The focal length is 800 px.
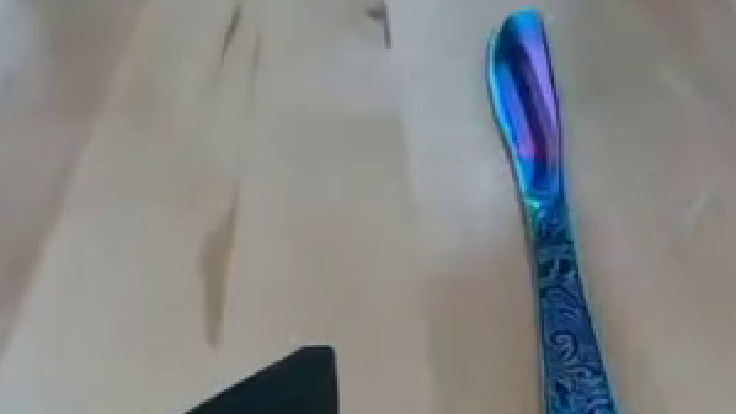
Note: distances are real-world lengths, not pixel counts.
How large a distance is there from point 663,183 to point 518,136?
0.134 ft

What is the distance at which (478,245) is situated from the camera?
0.19 meters

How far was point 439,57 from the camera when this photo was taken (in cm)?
26.5

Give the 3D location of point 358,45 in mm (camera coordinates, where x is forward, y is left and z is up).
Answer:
(274, 2, 53)

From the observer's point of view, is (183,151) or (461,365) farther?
(183,151)

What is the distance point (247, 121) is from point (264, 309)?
0.256 ft

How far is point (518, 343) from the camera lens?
0.543 feet

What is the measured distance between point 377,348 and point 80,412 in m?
0.06

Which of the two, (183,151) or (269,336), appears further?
(183,151)

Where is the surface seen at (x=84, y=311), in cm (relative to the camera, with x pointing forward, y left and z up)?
(18.5, 6.1, -2.3)

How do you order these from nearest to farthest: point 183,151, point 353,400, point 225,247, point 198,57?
point 353,400, point 225,247, point 183,151, point 198,57

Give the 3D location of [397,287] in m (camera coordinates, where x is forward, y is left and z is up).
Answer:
(0.182, -0.007, -0.018)

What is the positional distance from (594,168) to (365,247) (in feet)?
0.22

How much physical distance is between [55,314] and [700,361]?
0.14 metres

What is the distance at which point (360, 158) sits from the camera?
0.22 m

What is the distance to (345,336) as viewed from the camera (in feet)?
0.56

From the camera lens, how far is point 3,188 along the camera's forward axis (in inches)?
8.82

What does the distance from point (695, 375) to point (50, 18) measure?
9.77 inches

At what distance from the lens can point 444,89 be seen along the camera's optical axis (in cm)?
24.9

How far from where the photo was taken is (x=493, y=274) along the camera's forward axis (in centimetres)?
18.2

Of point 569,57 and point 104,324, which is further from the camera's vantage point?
point 569,57

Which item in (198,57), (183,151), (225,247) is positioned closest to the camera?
(225,247)

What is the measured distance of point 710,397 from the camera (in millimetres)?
149
